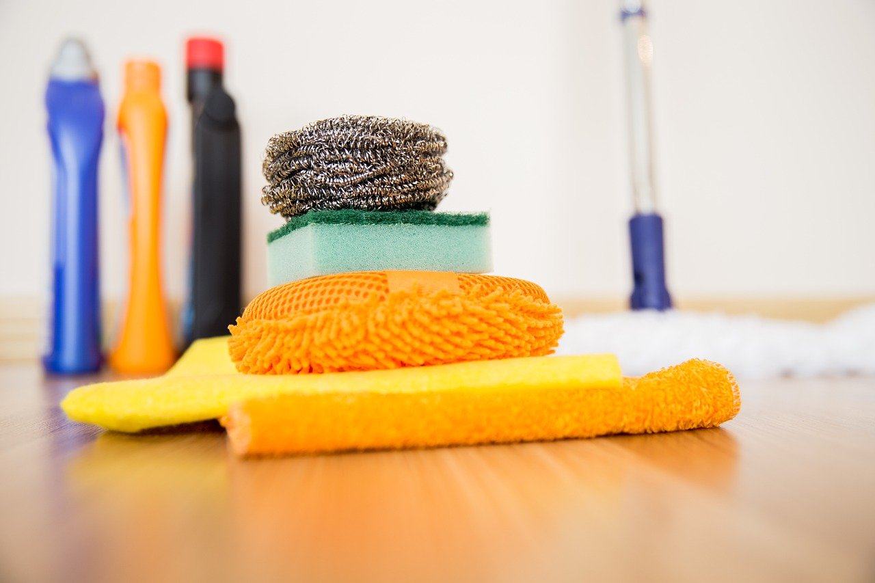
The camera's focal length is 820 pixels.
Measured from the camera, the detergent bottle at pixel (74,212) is 0.636 meters away.
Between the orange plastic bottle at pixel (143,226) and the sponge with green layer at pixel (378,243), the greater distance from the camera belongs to the orange plastic bottle.
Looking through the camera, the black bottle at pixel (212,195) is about 0.645 meters away.
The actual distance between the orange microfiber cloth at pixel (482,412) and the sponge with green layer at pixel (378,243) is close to 0.106 meters.
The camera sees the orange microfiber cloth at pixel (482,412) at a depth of 0.314 meters.
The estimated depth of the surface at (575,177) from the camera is 0.800 meters.
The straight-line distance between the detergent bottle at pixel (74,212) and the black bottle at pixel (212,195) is 0.106 meters.
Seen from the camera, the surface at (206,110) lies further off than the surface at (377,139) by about 0.270 meters.
